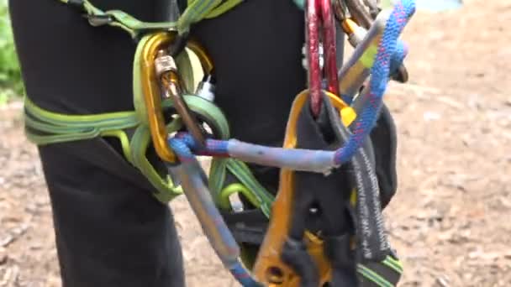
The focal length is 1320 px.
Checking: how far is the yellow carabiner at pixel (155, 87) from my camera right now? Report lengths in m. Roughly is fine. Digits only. 1.18
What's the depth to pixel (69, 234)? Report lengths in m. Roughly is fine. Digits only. 1.30
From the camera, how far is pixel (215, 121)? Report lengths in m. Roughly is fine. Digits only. 1.17
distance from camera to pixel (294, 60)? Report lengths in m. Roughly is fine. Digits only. 1.15
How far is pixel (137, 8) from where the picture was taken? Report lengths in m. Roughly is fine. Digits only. 1.19
